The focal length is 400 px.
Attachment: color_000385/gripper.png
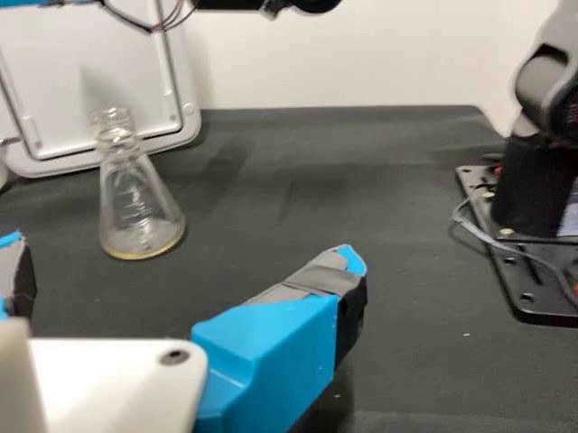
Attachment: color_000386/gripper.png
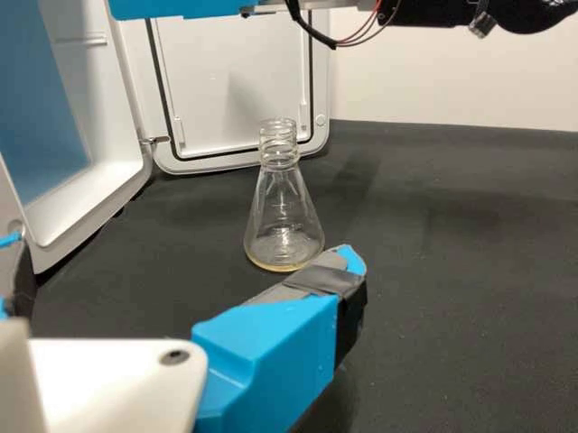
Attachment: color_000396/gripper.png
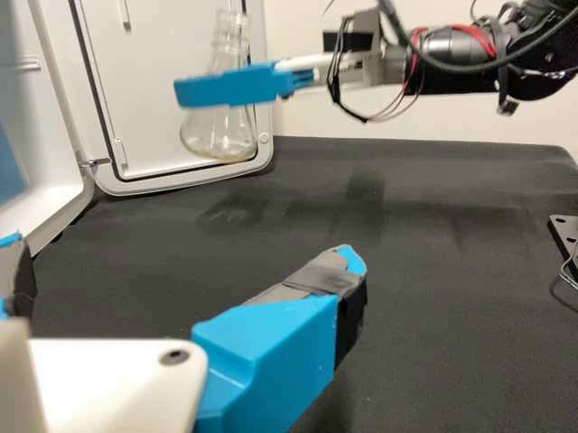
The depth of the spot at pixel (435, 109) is 726 mm.
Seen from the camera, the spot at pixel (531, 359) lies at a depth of 299 mm.
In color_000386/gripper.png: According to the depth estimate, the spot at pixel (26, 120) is 462 mm from the camera.
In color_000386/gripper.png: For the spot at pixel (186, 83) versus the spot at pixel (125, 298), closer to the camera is the spot at pixel (125, 298).
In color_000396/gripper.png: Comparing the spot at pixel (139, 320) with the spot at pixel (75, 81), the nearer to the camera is the spot at pixel (139, 320).
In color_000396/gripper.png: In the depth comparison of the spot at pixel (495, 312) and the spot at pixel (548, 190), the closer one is the spot at pixel (495, 312).
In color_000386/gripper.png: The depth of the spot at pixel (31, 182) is 470 mm.
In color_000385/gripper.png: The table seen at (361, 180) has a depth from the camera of 505 mm.
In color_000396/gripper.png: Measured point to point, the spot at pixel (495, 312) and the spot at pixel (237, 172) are 405 mm apart.
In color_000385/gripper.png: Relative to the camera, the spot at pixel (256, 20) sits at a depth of 717 mm.
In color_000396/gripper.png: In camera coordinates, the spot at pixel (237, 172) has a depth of 625 mm.
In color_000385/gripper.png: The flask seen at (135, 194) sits 363 mm from the camera.
